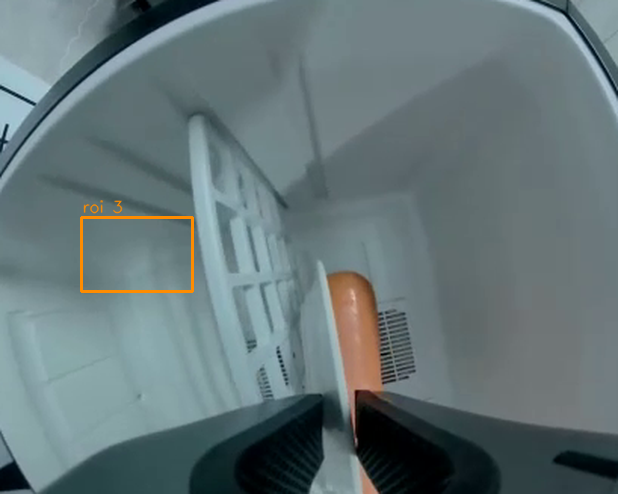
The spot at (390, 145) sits 140 millimeters from the camera.
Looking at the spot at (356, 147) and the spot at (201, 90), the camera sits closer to the spot at (201, 90).
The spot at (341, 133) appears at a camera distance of 123 millimeters.
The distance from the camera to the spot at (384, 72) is 81 millimeters.
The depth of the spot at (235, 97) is 85 millimeters.
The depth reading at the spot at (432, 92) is 92 millimeters.
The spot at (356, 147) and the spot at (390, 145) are 24 millimeters apart.
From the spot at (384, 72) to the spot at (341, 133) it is 44 millimeters.
